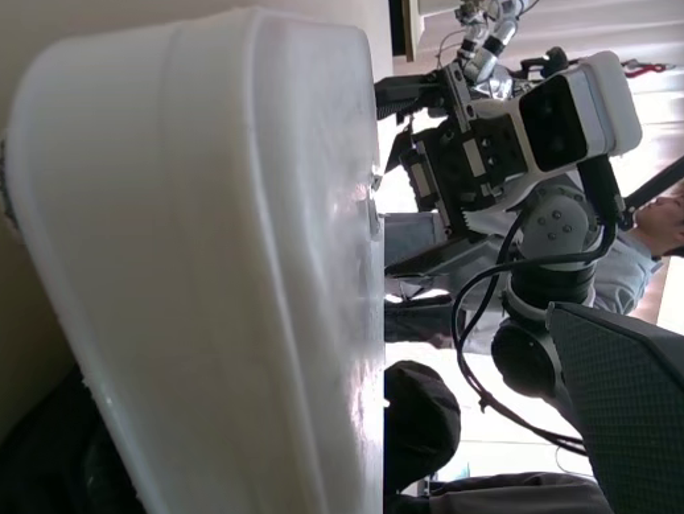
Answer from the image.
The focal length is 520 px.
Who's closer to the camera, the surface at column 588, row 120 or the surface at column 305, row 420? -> the surface at column 305, row 420
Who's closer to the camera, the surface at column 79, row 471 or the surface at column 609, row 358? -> the surface at column 79, row 471
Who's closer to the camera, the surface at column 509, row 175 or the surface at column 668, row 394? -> the surface at column 668, row 394
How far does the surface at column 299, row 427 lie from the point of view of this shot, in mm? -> 57 millimeters
